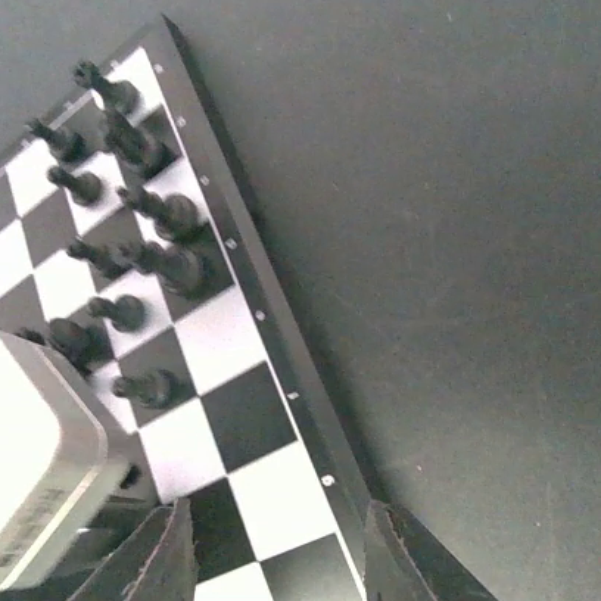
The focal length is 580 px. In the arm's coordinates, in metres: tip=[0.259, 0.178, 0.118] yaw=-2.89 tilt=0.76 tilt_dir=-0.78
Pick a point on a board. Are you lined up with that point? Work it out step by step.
Board: pixel (249, 442)
Where the gripper would land if lowered vertically: (422, 486)
Offset right in the picture ≈ -0.057 m
Offset up in the picture ≈ 0.015 m
Picture right, in the arm's axes = (cos(yaw), sin(yaw)) = (cos(-2.89), sin(-2.89)) = (-0.969, -0.249)
Picture up, in the arm's axes = (-sin(yaw), cos(yaw)) = (0.249, -0.969)
Move = offset right × picture right + offset up × picture up = -0.057 × (-0.969, -0.249) + 0.015 × (0.249, -0.969) = (0.059, 0.000) m
Target = tip + move = (0.259, 0.178) + (0.059, 0.000) = (0.318, 0.178) m
Distance to move = √(0.059² + 0.000²) = 0.059 m
Lined up (within 0.02 m)? 0.059 ≥ 0.02, so no
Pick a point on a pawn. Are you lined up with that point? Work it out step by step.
Pawn: pixel (125, 311)
Where the gripper would land if lowered vertically: (422, 486)
Offset right in the picture ≈ -0.109 m
Offset up in the picture ≈ 0.067 m
Picture right, in the arm's axes = (cos(yaw), sin(yaw)) = (cos(-2.89), sin(-2.89)) = (-0.969, -0.249)
Picture up, in the arm's axes = (-sin(yaw), cos(yaw)) = (0.249, -0.969)
Move = offset right × picture right + offset up × picture up = -0.109 × (-0.969, -0.249) + 0.067 × (0.249, -0.969) = (0.122, -0.038) m
Target = tip + move = (0.259, 0.178) + (0.122, -0.038) = (0.381, 0.140) m
Distance to move = √(0.122² + (-0.038)²) = 0.128 m
Lined up (within 0.02 m)? 0.128 ≥ 0.02, so no
